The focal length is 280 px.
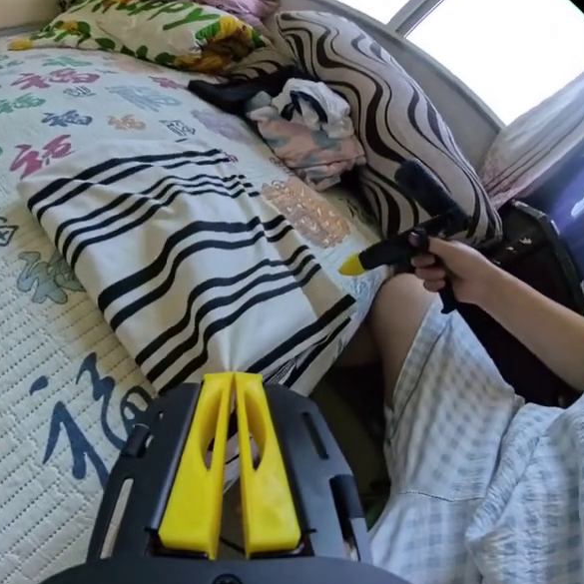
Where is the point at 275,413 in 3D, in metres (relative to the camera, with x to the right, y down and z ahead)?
(-0.005, 0.041, 0.090)

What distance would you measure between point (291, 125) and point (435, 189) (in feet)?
1.243

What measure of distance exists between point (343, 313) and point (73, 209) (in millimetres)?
315

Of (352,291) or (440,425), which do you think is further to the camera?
(352,291)

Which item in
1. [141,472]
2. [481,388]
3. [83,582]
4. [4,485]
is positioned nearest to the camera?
[83,582]

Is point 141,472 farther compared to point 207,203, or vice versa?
point 207,203

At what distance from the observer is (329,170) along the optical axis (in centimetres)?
58.1

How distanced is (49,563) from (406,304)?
52.2cm

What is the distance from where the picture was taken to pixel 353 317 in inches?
16.31

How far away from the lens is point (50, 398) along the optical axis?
0.449 ft

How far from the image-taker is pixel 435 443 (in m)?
0.238

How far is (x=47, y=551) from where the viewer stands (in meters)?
0.074

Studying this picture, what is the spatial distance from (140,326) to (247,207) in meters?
0.210

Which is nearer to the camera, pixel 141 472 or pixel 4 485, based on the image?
pixel 141 472

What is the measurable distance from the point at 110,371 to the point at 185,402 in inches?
5.28

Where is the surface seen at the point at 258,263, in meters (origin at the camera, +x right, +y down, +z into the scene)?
(-0.034, -0.030, 0.290)

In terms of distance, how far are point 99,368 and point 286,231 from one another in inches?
10.85

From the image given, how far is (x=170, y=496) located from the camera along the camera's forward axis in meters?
0.053

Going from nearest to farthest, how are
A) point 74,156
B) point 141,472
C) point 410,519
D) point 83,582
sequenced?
point 83,582
point 141,472
point 410,519
point 74,156

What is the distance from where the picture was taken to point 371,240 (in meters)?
0.576

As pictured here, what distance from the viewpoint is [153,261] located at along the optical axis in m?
0.220

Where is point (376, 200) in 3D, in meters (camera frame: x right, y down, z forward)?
(0.192, -0.210, 0.622)

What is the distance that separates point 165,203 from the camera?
25.3 centimetres
